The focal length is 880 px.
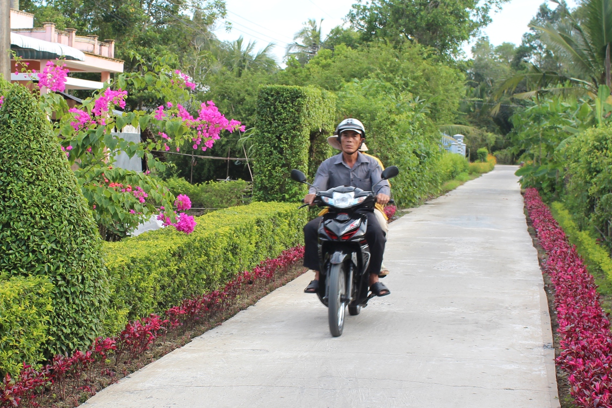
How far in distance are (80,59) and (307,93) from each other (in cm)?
608

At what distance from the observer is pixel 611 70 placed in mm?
29069

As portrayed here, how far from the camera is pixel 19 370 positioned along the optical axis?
16.6 ft

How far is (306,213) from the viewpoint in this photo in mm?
14252

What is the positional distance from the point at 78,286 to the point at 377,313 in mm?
3822

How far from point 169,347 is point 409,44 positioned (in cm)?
2761

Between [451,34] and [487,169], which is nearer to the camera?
[451,34]

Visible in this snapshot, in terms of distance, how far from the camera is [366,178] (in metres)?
8.49

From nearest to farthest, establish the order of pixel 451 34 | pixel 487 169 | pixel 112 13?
pixel 112 13 < pixel 451 34 < pixel 487 169

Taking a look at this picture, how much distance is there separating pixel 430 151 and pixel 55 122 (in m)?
21.0

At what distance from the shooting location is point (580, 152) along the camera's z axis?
53.4 ft

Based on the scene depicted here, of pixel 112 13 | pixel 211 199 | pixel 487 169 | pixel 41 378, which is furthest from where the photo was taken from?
pixel 487 169

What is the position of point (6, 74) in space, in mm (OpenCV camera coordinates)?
(-5695, -2475, 16558)

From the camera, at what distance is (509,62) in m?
79.6

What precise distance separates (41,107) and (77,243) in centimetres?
109

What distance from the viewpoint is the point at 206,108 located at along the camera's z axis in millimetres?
8581

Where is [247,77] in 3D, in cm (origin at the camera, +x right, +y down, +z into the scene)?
(-205, -437, 3083)

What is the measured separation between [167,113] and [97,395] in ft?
11.0

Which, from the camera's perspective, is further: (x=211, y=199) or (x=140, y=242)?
(x=211, y=199)

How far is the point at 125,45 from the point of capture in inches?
1578

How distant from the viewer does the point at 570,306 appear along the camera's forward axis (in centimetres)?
804

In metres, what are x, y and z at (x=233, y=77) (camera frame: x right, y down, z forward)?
(-2.62, -4.52, 31.75)

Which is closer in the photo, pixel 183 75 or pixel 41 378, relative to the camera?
pixel 41 378
